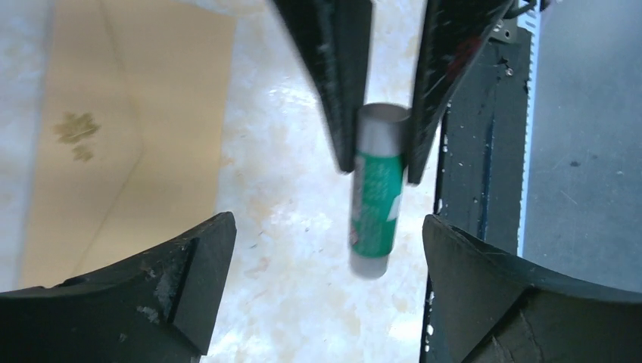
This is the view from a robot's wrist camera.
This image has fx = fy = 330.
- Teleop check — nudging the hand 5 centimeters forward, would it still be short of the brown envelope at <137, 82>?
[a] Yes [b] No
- [a] Yes
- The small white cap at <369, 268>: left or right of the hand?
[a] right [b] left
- [a] right
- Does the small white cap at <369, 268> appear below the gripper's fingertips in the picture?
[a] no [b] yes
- [b] yes
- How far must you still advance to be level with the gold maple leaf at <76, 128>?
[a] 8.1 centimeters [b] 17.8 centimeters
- [a] 8.1 centimeters
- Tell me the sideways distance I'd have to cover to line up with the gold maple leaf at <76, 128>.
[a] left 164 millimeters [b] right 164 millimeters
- [a] left 164 millimeters
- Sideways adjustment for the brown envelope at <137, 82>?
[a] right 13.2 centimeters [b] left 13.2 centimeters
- [b] left 13.2 centimeters
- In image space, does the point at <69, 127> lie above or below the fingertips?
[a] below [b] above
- [b] above
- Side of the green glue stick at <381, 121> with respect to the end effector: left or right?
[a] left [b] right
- [b] right
